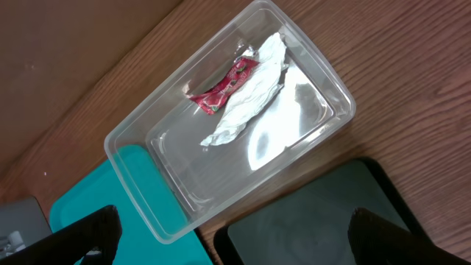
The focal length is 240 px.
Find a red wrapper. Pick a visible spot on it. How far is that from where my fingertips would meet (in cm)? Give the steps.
Where the fingertips would meet: pixel (232, 219), depth ≈ 9.5 cm
Red wrapper: pixel (210, 100), depth ≈ 38.8 cm
Forward = object depth − fingertip depth = 38.8 − 9.5 = 29.3 cm
Right of the fingertips ≈ -3.7 cm
Down from the fingertips ≈ -8.5 cm
Total distance = √(forward² + right² + down²) = √(29.3² + (-3.7)² + (-8.5)²) = 30.7 cm
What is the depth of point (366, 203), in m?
0.347
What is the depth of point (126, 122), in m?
0.356
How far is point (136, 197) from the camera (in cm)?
35.4
